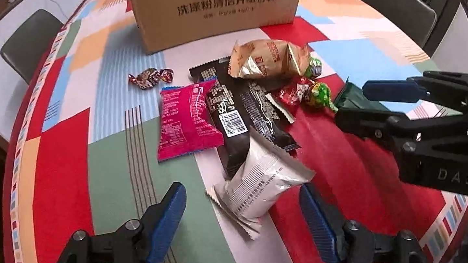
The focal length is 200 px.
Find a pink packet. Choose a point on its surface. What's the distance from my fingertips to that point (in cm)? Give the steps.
Where the fingertips would meet: at (242, 186), depth ~ 13.1 cm
Pink packet: at (187, 121), depth ~ 14.8 cm
Ahead = object depth - fingertip depth = 14.8 - 13.1 = 1.7 cm
Right of the fingertips ~ -4.1 cm
Down from the fingertips ~ -4.4 cm
Straight-line distance = sqrt(ahead**2 + right**2 + down**2) = sqrt(1.7**2 + (-4.1)**2 + (-4.4)**2) = 6.2 cm
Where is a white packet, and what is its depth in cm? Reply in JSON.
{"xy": [264, 182], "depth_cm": 11.6}
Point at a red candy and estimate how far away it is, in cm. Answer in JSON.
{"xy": [290, 93], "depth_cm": 18.0}
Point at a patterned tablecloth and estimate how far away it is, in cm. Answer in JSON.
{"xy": [81, 140], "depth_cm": 16.7}
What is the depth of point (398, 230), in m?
0.13
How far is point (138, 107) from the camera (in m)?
0.19
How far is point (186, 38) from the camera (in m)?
0.24
